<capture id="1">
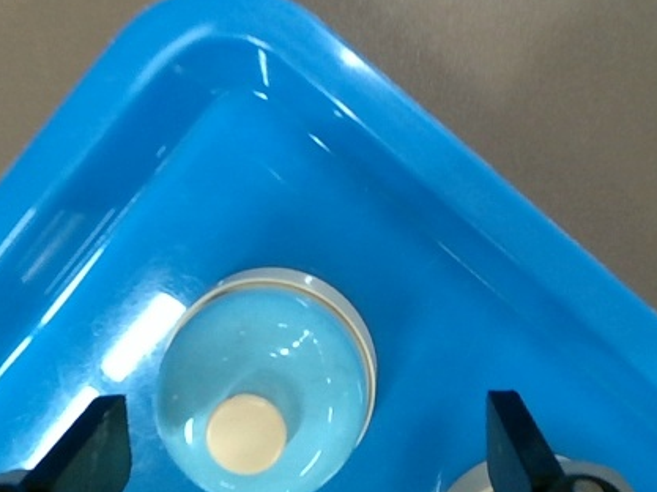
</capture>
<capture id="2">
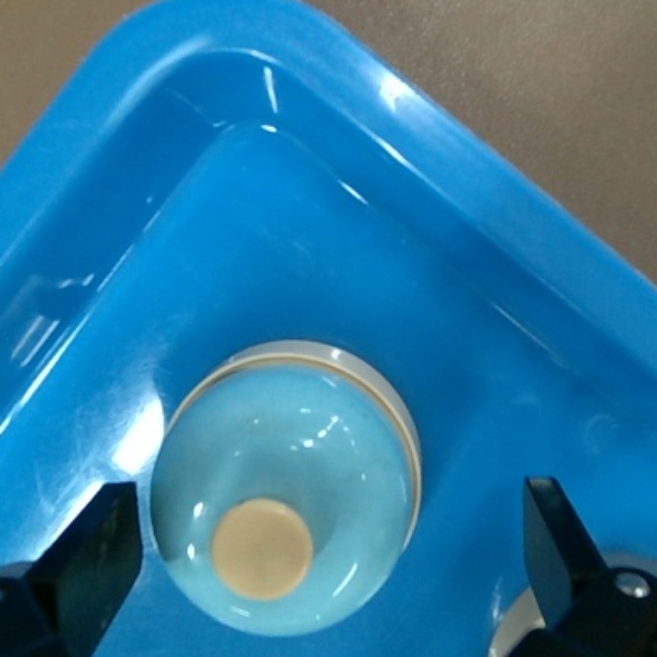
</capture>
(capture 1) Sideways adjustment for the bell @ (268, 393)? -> 0.9cm to the left
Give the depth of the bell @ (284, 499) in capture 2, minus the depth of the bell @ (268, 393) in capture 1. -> -2.3cm
